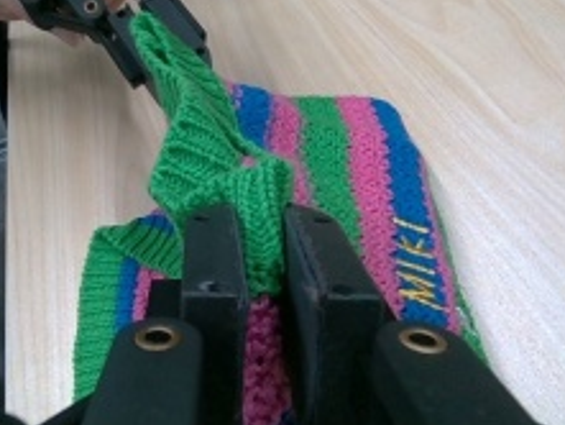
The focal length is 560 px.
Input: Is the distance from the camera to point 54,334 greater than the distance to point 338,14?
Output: No
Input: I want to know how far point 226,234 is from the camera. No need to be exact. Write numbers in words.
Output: Four inches
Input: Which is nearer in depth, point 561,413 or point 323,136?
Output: Point 561,413
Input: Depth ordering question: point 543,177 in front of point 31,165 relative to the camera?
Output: Yes
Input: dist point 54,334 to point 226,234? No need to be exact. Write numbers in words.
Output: Six inches
